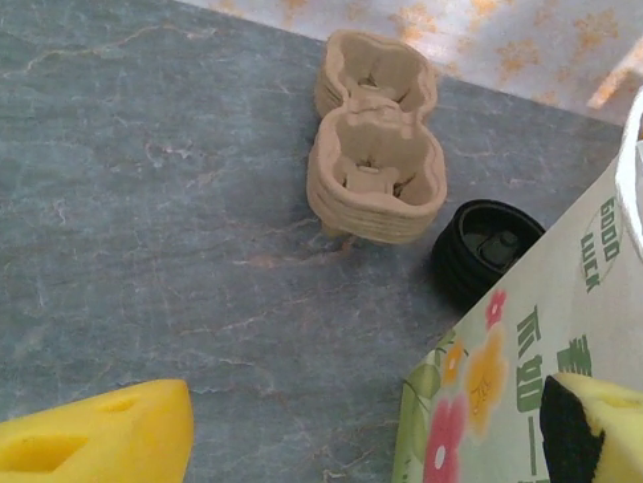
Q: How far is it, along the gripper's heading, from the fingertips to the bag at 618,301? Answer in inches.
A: Approx. 2.9 inches.
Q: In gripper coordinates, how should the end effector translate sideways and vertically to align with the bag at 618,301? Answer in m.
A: Move the gripper 0.084 metres to the right and 0.030 metres down.
